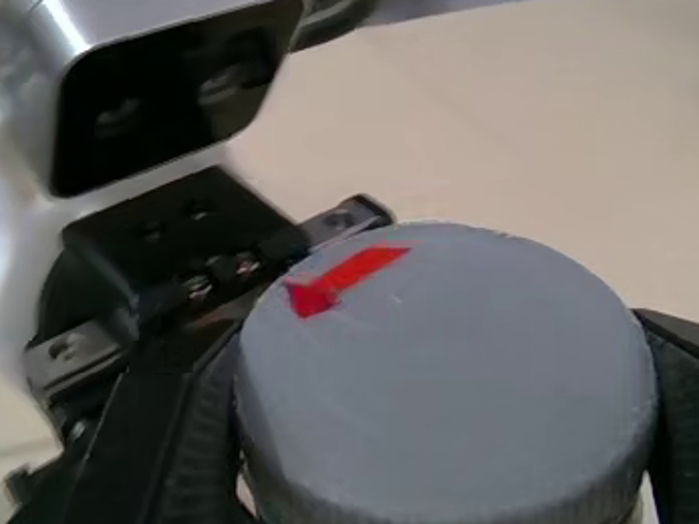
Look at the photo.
For this image, determine the depth of the grey lid located at <438, 377>.

3.4 inches or so.

What distance is the spot at <232, 442> from the camera at?

Maybe 3.6 inches.

Distance of the spot at <369, 210> relative to the grey lid located at <438, 377>?

Straight line: 3.6 inches.

